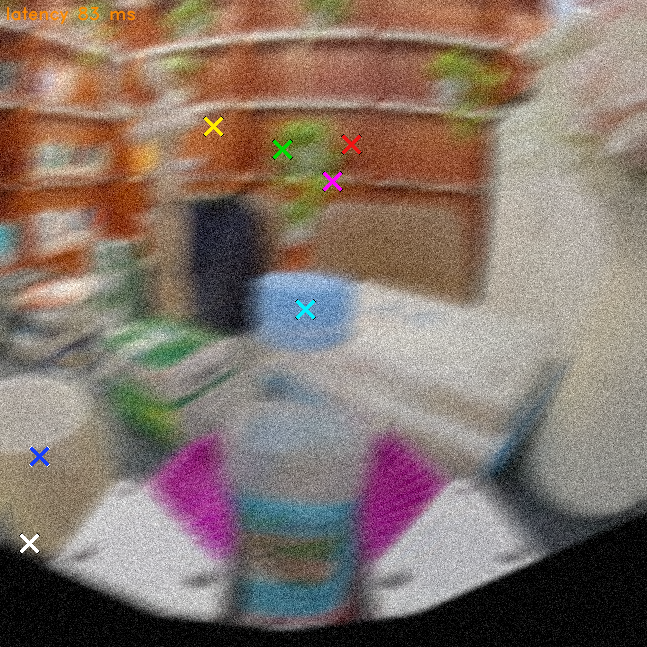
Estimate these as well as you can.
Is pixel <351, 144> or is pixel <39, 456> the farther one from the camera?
Pixel <351, 144>.
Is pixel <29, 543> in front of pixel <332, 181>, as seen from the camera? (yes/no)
Yes.
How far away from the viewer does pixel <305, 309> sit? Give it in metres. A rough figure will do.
0.1 m.
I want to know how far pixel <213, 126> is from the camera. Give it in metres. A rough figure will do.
2.2 m.
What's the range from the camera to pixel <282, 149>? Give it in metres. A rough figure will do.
2.1 m.
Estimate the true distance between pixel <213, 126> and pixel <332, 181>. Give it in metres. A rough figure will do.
0.9 m.
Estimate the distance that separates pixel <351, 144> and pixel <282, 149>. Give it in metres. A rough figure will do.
0.4 m.
